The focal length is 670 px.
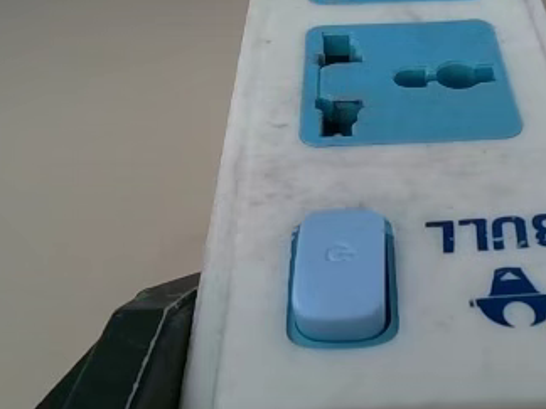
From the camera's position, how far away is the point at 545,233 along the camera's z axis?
76 mm

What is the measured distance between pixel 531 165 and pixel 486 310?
0.081ft

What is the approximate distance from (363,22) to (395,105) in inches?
0.99

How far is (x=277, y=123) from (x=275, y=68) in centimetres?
1.5

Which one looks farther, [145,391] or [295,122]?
[295,122]

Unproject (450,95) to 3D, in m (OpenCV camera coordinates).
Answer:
(0.027, -0.017, 0.099)

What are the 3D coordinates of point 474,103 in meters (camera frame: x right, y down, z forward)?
(0.030, -0.015, 0.096)

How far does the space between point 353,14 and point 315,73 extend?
0.020m

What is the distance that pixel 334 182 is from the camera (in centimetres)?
8.7

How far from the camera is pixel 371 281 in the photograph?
71 millimetres

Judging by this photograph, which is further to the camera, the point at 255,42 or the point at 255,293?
the point at 255,42

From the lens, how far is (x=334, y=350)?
69 millimetres

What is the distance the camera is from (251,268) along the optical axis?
79mm

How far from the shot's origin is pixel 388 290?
7.3 cm

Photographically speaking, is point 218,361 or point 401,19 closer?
point 218,361

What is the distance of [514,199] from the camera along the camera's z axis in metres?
0.081

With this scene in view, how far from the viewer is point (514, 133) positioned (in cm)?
9.0

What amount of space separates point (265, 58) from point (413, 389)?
0.216 ft

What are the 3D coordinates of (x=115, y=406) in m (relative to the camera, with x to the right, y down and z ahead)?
(-0.015, 0.019, 0.064)

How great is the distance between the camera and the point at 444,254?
76mm

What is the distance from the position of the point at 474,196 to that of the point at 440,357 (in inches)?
0.95
